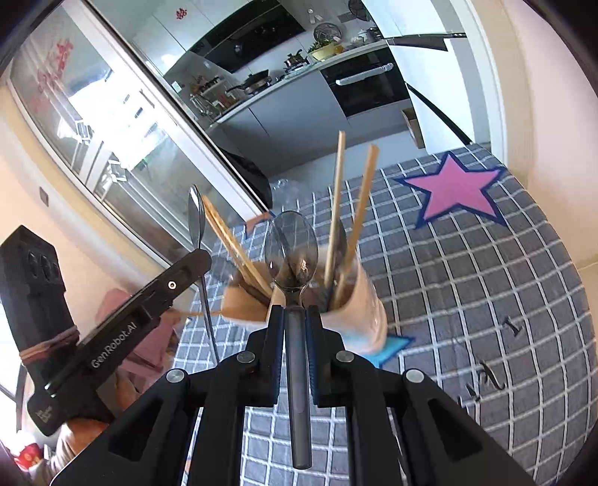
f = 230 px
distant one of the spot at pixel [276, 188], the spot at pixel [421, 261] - The spot at pixel [276, 188].
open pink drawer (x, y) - No open pink drawer visible.
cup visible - True.
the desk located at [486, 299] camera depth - 20.5cm.
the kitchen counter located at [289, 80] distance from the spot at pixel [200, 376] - 193.0cm.
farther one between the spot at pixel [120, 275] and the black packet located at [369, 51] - Not found.
